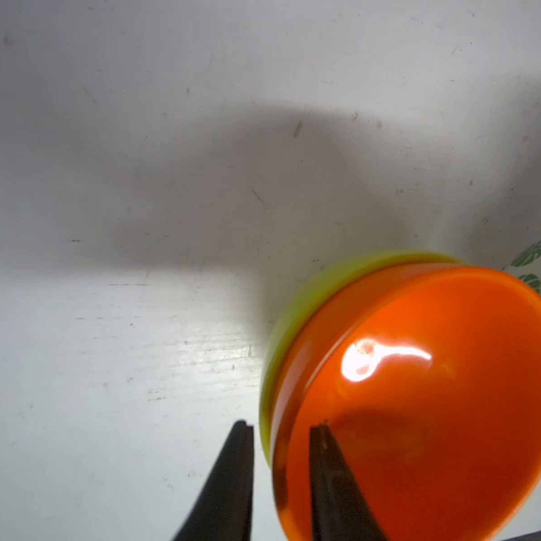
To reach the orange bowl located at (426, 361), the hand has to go right.
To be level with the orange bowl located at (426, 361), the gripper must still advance 4.3 cm.
